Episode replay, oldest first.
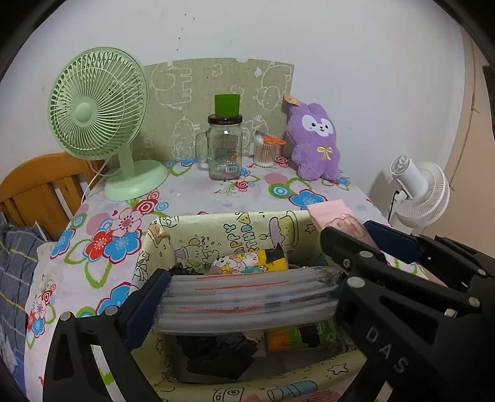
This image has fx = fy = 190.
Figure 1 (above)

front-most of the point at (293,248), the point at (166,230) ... the point at (166,230)
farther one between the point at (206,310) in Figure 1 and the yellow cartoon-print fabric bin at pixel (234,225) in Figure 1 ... the yellow cartoon-print fabric bin at pixel (234,225) in Figure 1
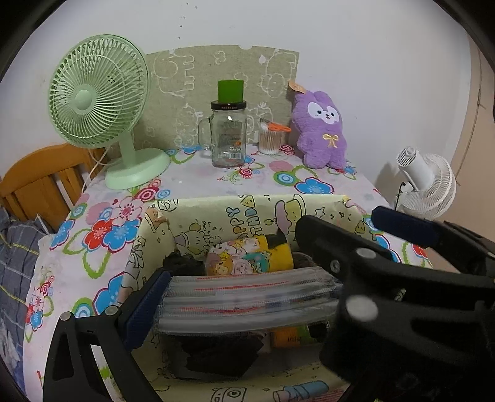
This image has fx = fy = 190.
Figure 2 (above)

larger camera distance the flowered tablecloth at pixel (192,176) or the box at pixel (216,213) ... the flowered tablecloth
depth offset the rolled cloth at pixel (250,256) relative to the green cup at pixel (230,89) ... -0.14 metres
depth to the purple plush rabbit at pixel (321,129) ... 0.39 metres
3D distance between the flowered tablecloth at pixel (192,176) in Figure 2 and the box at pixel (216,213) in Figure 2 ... 0.24 metres
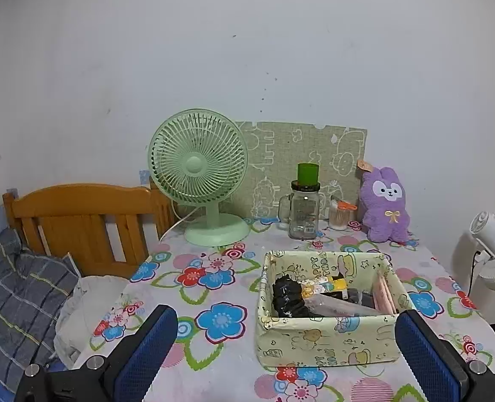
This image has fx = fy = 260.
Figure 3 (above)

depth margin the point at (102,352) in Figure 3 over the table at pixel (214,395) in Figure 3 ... 0.06 metres
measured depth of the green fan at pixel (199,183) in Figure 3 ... 0.54 metres
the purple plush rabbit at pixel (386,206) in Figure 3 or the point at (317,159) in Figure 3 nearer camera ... the purple plush rabbit at pixel (386,206) in Figure 3
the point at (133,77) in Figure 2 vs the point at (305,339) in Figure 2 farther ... the point at (133,77) in Figure 2
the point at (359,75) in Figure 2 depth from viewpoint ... 0.39 metres
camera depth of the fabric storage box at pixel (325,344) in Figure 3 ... 0.26 metres
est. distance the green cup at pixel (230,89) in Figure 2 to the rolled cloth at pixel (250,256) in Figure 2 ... 0.31 metres
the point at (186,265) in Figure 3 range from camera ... 0.55 metres
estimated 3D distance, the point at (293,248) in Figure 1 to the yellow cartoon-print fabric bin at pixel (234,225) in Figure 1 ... 0.08 metres
